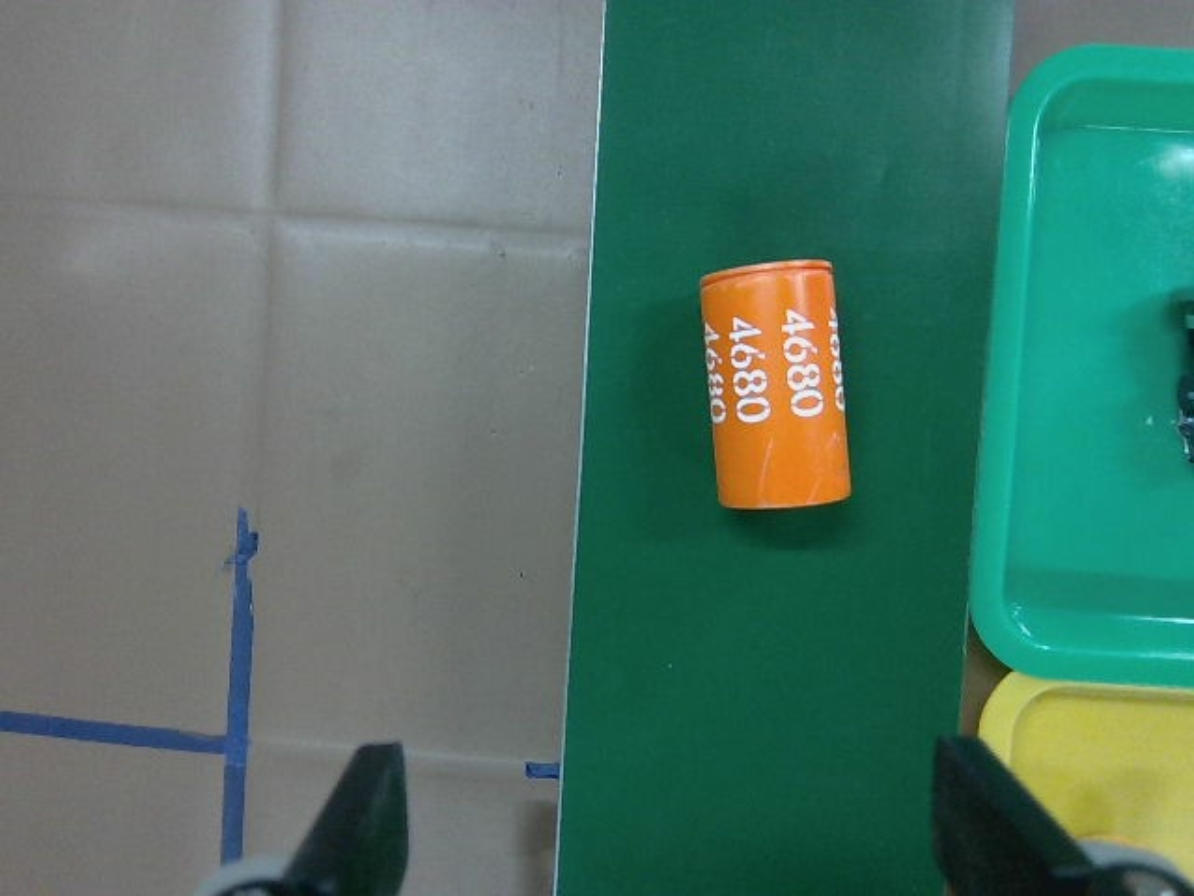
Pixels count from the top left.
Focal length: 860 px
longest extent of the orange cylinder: 8.2 cm
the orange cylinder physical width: 4.6 cm
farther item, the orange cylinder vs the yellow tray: the yellow tray
